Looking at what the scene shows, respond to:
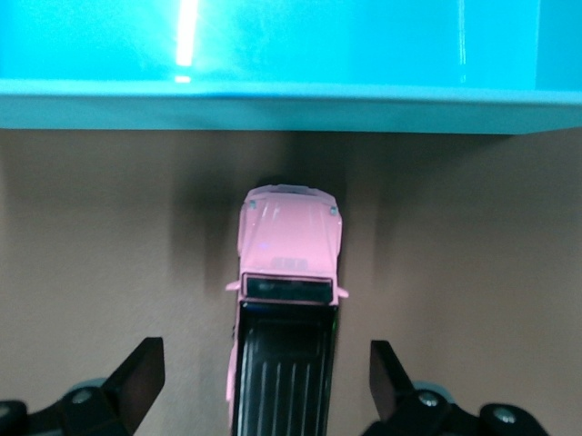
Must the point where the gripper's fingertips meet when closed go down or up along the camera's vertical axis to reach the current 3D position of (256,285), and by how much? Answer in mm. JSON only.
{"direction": "up", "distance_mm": 28}

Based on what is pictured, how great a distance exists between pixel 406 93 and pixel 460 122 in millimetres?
62

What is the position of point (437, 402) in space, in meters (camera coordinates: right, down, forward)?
(0.042, 0.054, 0.102)

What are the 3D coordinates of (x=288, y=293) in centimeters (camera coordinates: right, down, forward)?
(-0.2, 3.6, 16.8)

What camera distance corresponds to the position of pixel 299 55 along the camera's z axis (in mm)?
198

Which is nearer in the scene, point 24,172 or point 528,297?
point 24,172

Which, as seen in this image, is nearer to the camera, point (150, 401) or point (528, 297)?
point (150, 401)

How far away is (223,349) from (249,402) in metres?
0.042

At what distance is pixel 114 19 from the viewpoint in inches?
7.46

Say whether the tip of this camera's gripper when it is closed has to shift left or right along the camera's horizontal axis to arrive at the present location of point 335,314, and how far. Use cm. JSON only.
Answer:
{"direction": "right", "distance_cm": 3.1}

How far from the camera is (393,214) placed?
0.658 ft

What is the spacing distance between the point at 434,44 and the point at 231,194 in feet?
0.477

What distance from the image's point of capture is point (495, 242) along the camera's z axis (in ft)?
0.676

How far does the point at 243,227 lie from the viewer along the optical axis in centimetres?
18.7

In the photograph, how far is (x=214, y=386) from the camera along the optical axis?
0.202m

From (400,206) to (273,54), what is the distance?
0.368 ft

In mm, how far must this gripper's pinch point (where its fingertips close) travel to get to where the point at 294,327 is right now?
14

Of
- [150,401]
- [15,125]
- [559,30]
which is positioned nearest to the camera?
[150,401]

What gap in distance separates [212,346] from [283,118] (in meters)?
0.131

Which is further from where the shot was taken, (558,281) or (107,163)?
(558,281)

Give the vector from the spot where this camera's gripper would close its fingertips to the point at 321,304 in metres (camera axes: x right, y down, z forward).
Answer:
(0.024, -0.019, 0.003)

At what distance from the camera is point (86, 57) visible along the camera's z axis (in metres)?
0.189

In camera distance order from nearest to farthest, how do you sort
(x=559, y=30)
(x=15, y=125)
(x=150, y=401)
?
1. (x=150, y=401)
2. (x=15, y=125)
3. (x=559, y=30)

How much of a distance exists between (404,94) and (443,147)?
0.095 metres

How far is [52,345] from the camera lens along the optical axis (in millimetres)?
192

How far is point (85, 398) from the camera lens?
0.344 feet

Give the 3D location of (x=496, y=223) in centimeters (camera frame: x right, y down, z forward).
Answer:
(12.0, 0.3, 20.5)
